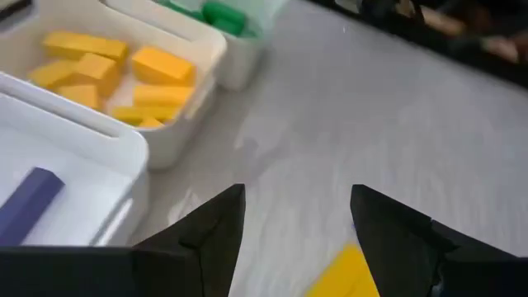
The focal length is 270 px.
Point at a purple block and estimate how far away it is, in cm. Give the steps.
Location: (29, 202)
Opposite edges: (10, 197), (39, 218)
Span in the image = √((39 - 10)² + (218 - 197)²) = 36 px
True span ≈ 2.6 cm
Distance = focal length · true span / span in the image = 270 · 2.6 / 36 = 19.5 cm
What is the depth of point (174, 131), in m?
0.217
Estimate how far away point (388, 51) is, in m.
0.465
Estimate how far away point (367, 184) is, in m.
0.307
